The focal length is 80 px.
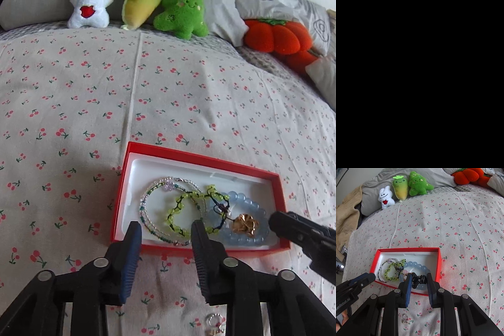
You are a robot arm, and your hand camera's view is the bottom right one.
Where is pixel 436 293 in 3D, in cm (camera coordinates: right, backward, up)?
(1.8, -7.4, -4.3)

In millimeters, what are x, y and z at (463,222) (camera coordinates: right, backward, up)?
(149, -227, 101)

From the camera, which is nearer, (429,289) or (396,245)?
(429,289)

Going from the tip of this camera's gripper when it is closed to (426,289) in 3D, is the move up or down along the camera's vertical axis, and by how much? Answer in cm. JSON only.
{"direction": "down", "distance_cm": 2.7}

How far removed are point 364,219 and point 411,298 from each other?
97.5cm

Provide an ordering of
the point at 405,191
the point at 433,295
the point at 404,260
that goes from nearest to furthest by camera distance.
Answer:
1. the point at 433,295
2. the point at 404,260
3. the point at 405,191

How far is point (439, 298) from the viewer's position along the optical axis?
0.226ft

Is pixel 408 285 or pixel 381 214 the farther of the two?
pixel 381 214

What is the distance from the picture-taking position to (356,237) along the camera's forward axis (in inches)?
18.40

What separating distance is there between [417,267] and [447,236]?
0.124m

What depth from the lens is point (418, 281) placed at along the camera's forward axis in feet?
0.372

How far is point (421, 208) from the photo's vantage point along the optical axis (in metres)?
0.295

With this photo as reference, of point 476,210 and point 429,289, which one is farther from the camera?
point 476,210

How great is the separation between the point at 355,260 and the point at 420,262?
0.422 meters

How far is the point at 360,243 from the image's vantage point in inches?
16.54

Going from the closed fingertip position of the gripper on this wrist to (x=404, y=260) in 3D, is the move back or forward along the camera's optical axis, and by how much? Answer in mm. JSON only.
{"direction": "forward", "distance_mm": 60}

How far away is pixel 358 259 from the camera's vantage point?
334 mm

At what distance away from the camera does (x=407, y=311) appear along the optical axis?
0.151 m

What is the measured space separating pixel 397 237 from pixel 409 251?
12.8cm

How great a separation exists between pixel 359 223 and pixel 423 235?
0.844m

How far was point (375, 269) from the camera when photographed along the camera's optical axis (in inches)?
7.89

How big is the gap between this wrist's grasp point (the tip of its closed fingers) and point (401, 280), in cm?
5.5

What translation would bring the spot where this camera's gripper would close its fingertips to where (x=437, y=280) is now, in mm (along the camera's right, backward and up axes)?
(33, -14, -11)

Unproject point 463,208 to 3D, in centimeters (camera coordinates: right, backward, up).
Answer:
(16.7, -24.2, 16.9)

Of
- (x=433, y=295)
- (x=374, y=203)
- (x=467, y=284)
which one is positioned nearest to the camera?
(x=433, y=295)

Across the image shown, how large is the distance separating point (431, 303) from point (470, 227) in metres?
0.245

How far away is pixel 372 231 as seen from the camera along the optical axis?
384 millimetres
